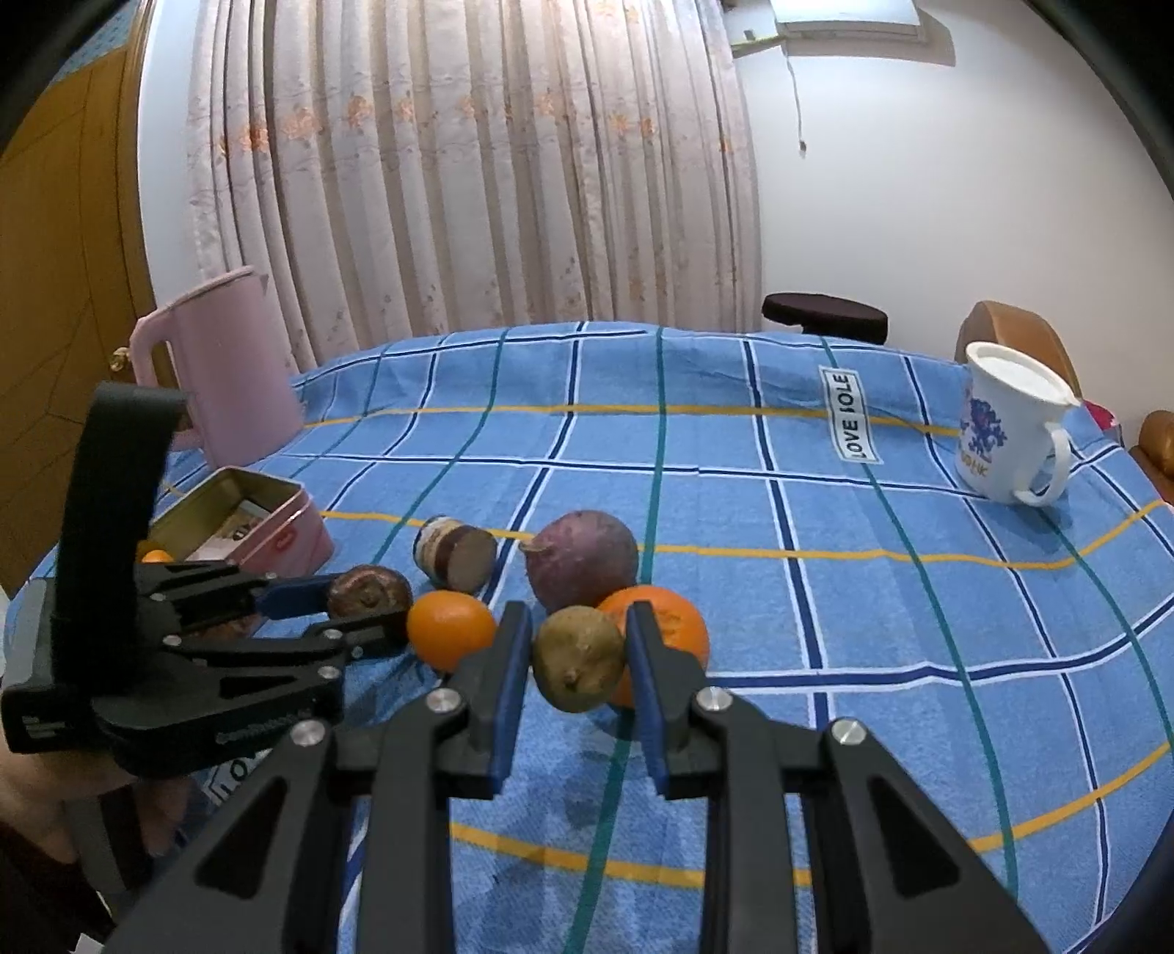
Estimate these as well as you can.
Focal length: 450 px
Question: A gripper starting at the camera moves straight at a fixed speed. Which of the pink jug seen at (226,356) or the smaller tan round fruit seen at (577,654) takes more time to reach?
Answer: The pink jug

Question: A mislabeled point sits on the purple fruit seen at (580,558) although it was supposed to mark the pink jug seen at (226,356). Is the mistake an offset to the right or left?
Answer: Right

Question: If you crop this photo a little at a time from the bottom edge, which of the smaller tan round fruit seen at (577,654) or the pink jug seen at (226,356) gets cut off first?
Answer: The smaller tan round fruit

Question: If the camera pans steadily, which direction, right or left, makes the pink jug seen at (226,356) drop out of view soonest?
Answer: Right

Question: If the purple fruit seen at (580,558) were picked up and set down right beside the smaller tan round fruit seen at (577,654), would it have moved mostly away from the camera or toward the camera?
Answer: Toward the camera

Question: Which would a tape measure from the camera show a smaller reading for, the purple fruit seen at (580,558) or the pink jug seen at (226,356)?
Answer: The purple fruit

